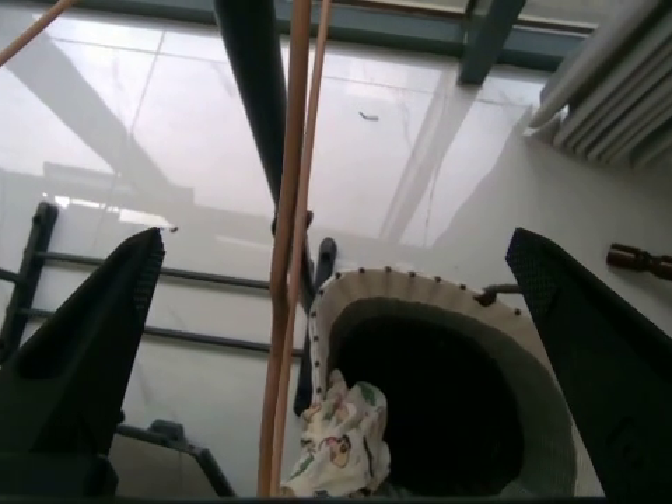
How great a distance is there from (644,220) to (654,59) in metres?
0.398

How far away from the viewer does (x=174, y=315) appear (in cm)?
104.5

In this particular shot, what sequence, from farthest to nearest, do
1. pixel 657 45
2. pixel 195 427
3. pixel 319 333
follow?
pixel 195 427 > pixel 657 45 > pixel 319 333

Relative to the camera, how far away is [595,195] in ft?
3.651

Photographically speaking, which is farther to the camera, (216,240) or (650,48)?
(216,240)

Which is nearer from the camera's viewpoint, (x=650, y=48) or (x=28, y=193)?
(x=650, y=48)

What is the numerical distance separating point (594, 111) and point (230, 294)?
0.897 metres

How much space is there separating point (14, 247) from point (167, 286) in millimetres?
410

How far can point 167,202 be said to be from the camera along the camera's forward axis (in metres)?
1.107

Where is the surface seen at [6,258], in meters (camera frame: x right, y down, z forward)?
(-0.825, 0.016, 1.058)

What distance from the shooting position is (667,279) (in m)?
1.015

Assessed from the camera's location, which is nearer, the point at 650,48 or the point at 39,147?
the point at 650,48

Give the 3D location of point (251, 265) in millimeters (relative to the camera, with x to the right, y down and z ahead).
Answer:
(-205, 32, 1078)

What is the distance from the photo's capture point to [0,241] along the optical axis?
1.067 metres

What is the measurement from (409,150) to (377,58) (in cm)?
27.3

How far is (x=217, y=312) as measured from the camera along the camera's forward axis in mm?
1050

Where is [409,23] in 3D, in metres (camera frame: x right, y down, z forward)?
(0.183, -0.579, 1.158)

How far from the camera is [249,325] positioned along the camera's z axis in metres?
1.045

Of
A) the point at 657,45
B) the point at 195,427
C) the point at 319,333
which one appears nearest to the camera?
the point at 319,333

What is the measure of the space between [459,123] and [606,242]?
439mm

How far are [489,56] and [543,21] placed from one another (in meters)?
0.195

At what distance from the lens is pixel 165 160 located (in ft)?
3.710

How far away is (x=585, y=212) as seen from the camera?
3.617ft
